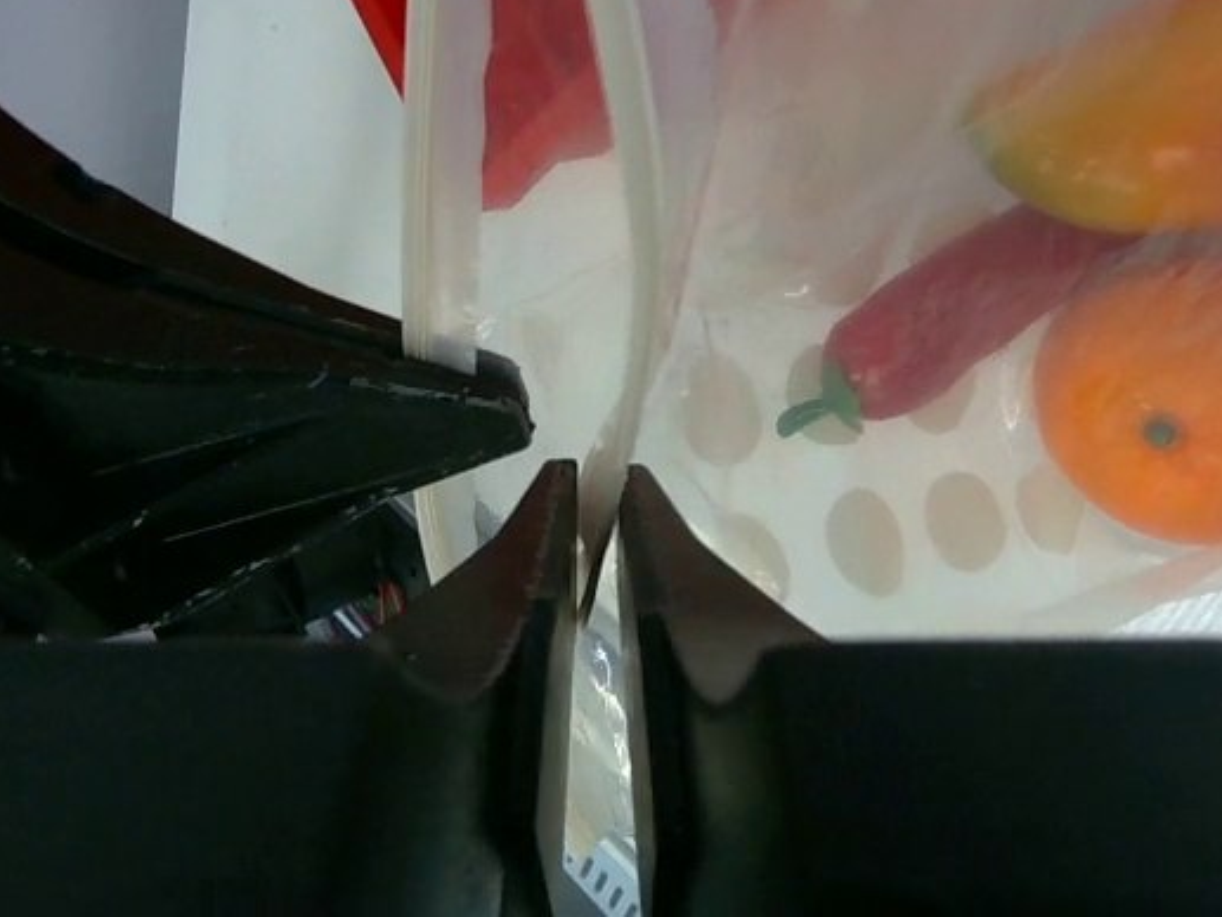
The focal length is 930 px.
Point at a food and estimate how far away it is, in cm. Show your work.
Pixel: (1180, 119)
Edges: (1132, 9), (1204, 224)
Size in the image = sqrt((1204 - 1132)^2 + (224 - 9)^2) = 227 px
Real size: about 6.4 cm
Depth = focal length * real size / size in the image = 930 * 6.4 / 227 = 26.2 cm
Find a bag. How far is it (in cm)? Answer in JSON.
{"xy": [965, 64], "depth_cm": 29.4}
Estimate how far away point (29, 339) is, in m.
0.12
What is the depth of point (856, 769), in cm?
3.6
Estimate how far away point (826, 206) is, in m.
0.34
